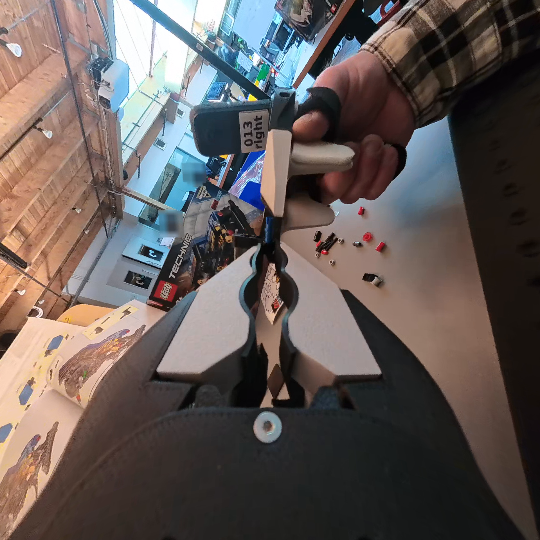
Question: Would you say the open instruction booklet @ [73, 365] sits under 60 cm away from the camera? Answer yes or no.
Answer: Yes

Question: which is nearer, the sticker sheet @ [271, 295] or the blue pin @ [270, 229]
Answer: The blue pin

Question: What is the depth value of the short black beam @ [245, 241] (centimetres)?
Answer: Roughly 15.6 cm

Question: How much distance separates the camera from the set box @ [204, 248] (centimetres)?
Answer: Roughly 42.5 cm

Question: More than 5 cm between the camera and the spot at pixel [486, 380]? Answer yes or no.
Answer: Yes

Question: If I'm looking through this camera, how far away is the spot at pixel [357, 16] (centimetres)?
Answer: Roughly 106.4 cm

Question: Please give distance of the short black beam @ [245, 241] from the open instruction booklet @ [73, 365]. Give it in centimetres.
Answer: Roughly 33.8 cm

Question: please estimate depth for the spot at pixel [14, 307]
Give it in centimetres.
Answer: Roughly 433.8 cm

